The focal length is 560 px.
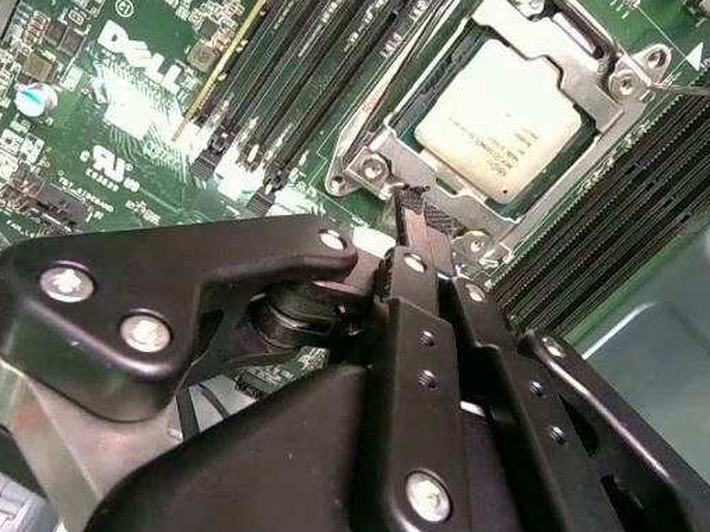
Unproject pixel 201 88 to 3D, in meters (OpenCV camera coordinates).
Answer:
(-0.048, -0.055, 0.172)

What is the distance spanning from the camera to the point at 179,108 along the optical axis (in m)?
0.17

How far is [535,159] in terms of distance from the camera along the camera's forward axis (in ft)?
0.58

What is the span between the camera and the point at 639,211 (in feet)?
0.64

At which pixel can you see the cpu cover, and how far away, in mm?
[561,41], 160 mm

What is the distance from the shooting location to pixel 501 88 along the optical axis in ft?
0.55

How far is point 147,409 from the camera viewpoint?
0.07m

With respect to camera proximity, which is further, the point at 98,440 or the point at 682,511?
the point at 682,511

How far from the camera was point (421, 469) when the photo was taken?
6.8 centimetres

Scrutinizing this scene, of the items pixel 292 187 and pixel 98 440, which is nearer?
pixel 98 440

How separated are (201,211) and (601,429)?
142 millimetres

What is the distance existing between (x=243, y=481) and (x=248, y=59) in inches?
5.37

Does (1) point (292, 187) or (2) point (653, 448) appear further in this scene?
(1) point (292, 187)

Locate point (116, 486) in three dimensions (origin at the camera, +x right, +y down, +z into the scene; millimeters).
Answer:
(-26, 24, 62)

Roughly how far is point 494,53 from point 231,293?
0.374 ft

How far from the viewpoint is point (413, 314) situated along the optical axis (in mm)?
102

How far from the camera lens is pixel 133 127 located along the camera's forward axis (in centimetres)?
17.8

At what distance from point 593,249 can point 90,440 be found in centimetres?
18.2
